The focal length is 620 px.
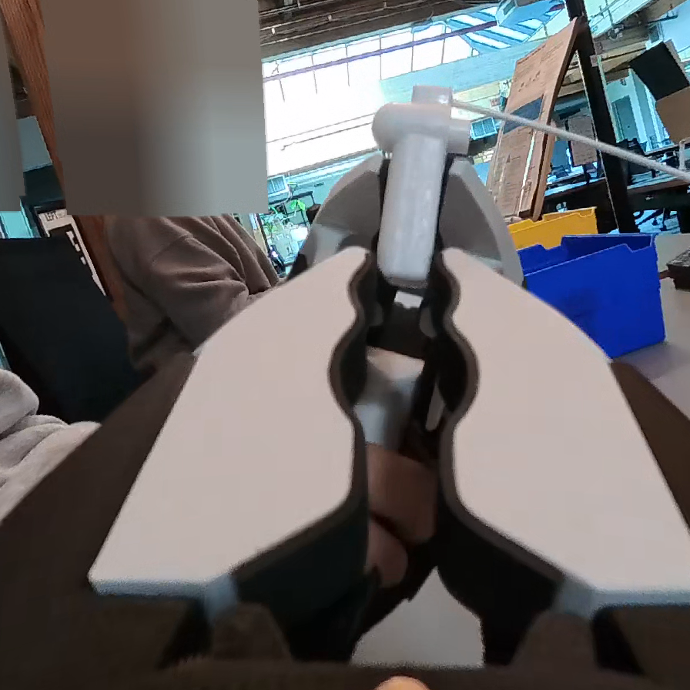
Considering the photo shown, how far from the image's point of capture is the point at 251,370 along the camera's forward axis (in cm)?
9.6

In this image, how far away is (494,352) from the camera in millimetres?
96

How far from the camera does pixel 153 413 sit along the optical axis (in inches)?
3.51

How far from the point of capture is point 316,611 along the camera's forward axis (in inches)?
3.13

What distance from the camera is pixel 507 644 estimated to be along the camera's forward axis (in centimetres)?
25.5

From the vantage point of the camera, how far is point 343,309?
0.352 ft

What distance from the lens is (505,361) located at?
0.310 feet
